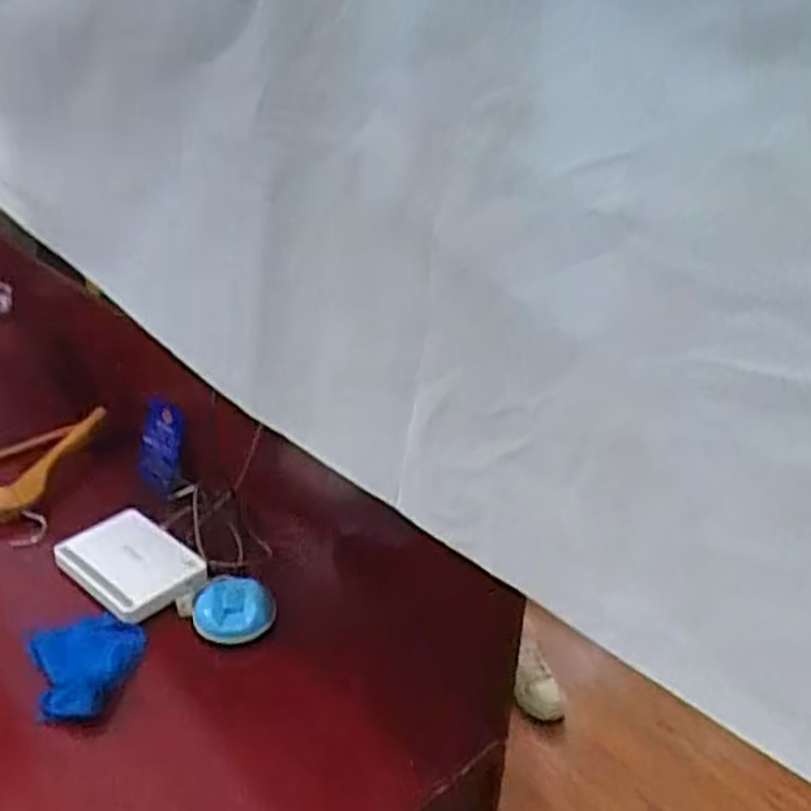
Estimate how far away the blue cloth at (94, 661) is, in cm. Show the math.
Edges: (27, 647), (145, 647)
Physical size ≈ 15.6 cm
Size in the image = 145 − 27 = 118 px
Focal length ≈ 820 px
Distance from the camera = focal length × physical size / size in the image = 820 × 15.6 / 118 = 108.4 cm
